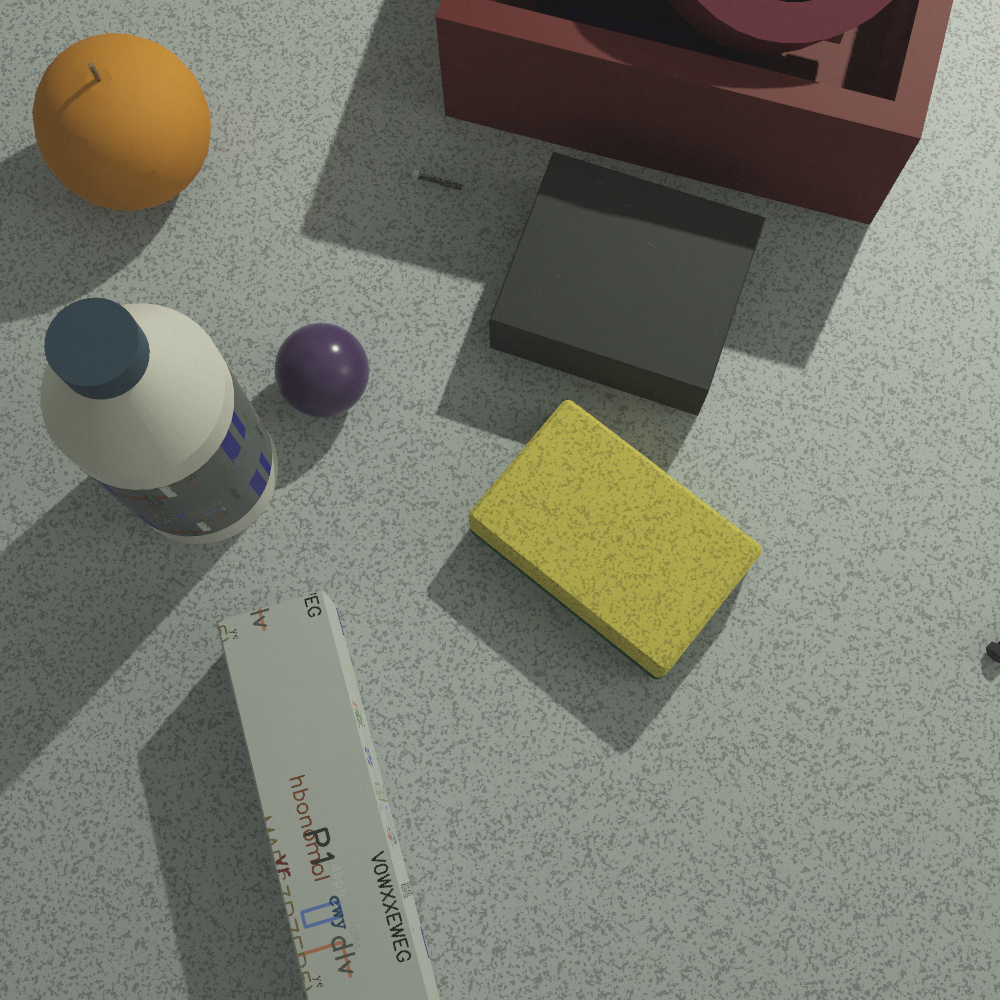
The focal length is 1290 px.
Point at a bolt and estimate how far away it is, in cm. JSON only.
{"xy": [436, 180], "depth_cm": 58.5}
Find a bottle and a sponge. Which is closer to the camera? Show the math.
Bottle: at (156, 418), depth ≈ 43.3 cm
Sponge: at (613, 538), depth ≈ 52.0 cm
Depths: 43.3 < 52.0
Closer: bottle
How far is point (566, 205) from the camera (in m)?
0.550
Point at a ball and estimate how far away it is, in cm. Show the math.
Pixel: (321, 370)
Opposite edges: (288, 336), (355, 403)
Size in pixels = √((355 − 288)² + (403 − 336)²) = 95 px
True size ≈ 3.9 cm
Depth = focal length × true size ÷ size in pixels = 1290 × 3.9 ÷ 95 = 53.0 cm
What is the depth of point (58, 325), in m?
0.411
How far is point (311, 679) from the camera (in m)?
0.493
